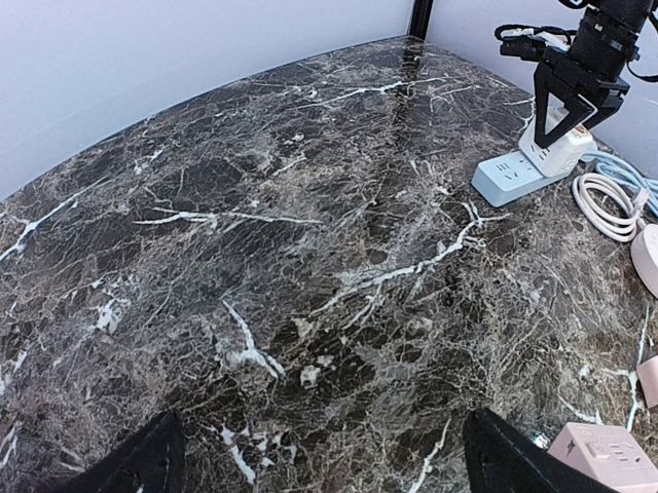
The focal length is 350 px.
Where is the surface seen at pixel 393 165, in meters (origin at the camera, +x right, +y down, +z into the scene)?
(0.075, -0.085, 0.354)

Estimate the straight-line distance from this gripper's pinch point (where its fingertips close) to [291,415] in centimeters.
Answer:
12.5

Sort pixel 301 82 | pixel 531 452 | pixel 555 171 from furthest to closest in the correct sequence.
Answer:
pixel 301 82
pixel 555 171
pixel 531 452

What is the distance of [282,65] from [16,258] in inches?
18.45

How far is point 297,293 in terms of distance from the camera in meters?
0.258

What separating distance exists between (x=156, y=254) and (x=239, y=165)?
12.4cm

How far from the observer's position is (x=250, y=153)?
0.354m

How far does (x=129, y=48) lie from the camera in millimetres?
341

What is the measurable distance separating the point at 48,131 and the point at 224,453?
1.342ft

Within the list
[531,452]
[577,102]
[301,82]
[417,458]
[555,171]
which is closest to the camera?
[531,452]

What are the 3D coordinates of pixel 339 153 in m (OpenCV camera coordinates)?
(0.020, -0.099, 0.361)

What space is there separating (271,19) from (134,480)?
55.7 cm

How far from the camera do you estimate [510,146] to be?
40.2 centimetres

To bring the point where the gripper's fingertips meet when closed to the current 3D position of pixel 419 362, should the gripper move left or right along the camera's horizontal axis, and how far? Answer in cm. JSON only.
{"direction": "right", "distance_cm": 6.6}

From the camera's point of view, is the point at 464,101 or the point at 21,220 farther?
the point at 464,101

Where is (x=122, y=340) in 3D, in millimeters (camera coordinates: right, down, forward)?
(-144, 68, 224)

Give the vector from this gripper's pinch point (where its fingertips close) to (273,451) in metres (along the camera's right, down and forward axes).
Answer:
(-0.031, 0.070, 0.097)

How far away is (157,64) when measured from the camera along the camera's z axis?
383 millimetres

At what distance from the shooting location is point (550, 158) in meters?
0.311

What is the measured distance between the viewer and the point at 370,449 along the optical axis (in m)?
0.193

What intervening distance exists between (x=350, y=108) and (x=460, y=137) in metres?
0.143

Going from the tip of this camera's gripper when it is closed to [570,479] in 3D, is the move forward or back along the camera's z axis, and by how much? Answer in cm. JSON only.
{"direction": "back", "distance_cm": 4.3}

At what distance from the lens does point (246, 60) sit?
472 mm

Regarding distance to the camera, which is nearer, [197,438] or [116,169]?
[197,438]

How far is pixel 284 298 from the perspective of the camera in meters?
0.255

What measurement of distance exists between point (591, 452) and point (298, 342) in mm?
199
